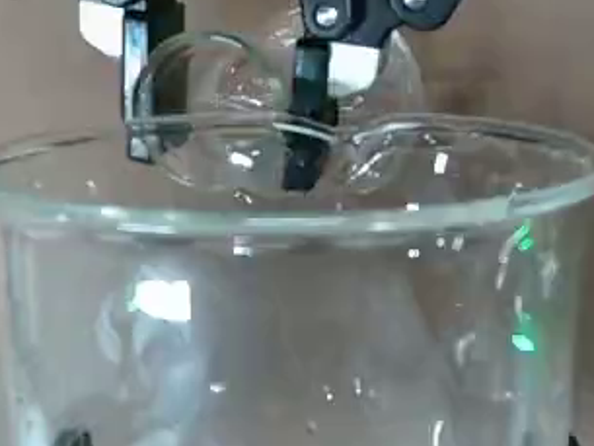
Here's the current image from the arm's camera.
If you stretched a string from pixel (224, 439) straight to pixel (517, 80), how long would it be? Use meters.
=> About 0.208 meters.
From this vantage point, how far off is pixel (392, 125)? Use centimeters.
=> About 26.4 centimeters.
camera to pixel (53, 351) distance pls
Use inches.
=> About 8.5 inches.
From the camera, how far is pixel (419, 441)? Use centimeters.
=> About 23.1 centimeters.
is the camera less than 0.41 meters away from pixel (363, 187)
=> Yes.
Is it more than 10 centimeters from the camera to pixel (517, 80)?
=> Yes.
